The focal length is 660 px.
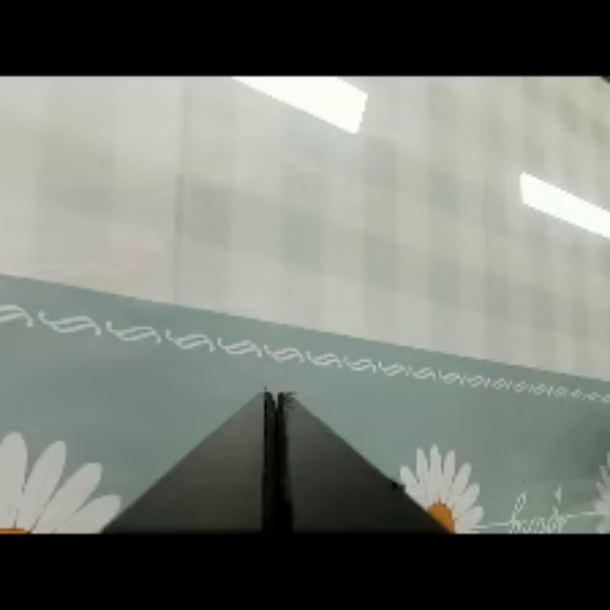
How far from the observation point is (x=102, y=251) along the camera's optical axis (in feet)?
1.112

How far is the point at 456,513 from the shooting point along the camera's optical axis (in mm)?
500

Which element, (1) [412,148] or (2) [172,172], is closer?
(2) [172,172]

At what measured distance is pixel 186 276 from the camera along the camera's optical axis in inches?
14.61

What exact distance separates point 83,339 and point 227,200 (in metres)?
0.127

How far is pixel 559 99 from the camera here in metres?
0.727

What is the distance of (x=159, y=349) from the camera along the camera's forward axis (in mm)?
353

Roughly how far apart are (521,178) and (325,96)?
0.272m

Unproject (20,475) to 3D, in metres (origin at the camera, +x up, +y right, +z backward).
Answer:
(-0.072, -0.120, -0.296)

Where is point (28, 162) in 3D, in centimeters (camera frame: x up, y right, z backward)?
(7.5, -12.5, -32.0)

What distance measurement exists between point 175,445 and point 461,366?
0.275 metres

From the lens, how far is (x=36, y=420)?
12.01 inches

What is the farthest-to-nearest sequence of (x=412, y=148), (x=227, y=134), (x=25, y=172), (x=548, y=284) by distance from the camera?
(x=548, y=284) > (x=412, y=148) > (x=227, y=134) > (x=25, y=172)

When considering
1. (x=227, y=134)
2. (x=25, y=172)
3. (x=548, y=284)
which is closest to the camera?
(x=25, y=172)

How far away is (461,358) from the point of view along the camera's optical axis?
21.09 inches

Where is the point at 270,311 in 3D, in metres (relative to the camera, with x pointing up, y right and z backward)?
(0.003, -0.008, -0.409)

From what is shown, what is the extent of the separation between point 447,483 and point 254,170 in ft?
0.906

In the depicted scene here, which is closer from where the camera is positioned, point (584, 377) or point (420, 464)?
point (420, 464)

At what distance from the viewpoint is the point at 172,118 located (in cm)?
37.9

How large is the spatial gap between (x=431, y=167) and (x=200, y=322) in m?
0.276

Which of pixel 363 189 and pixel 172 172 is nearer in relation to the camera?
pixel 172 172

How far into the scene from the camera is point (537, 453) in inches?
23.31

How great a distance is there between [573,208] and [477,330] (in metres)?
0.253
